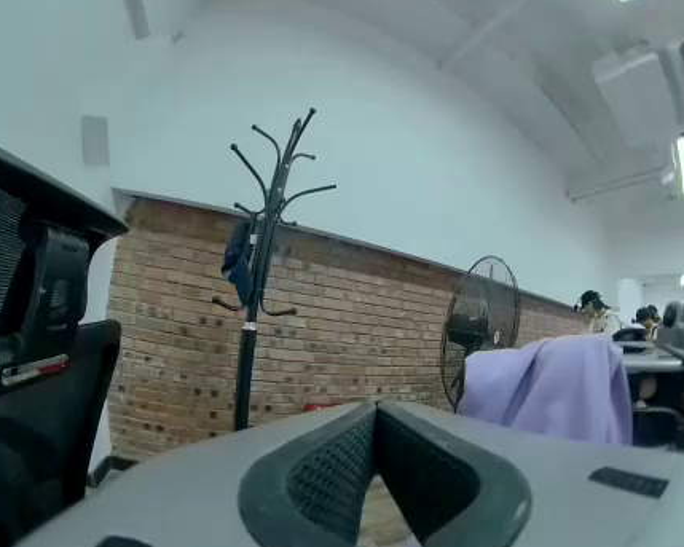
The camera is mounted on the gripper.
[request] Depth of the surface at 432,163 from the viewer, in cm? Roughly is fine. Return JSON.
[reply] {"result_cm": 141}
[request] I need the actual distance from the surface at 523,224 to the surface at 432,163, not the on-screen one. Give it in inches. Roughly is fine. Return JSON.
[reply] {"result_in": 42}
